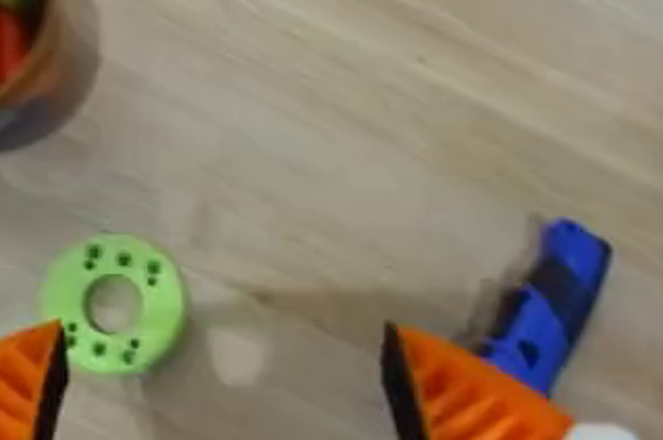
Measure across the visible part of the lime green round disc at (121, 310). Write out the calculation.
True size ≈ 8.8 cm
Opposite edges: (81, 243), (153, 364)
Size in the image = sqrt((153 - 81)^2 + (364 - 243)^2) = 141 px
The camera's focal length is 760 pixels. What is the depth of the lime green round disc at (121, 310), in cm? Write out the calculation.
Distance = focal length * true size / size in the image = 760 * 8.8 / 141 = 47.4 cm
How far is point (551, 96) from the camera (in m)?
0.512
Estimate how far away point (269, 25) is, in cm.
50.5
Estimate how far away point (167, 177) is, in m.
0.498
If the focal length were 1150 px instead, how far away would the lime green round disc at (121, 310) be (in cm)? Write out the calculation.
Distance = focal length * true size / size in the image = 1150 * 8.8 / 141 = 71.8 cm
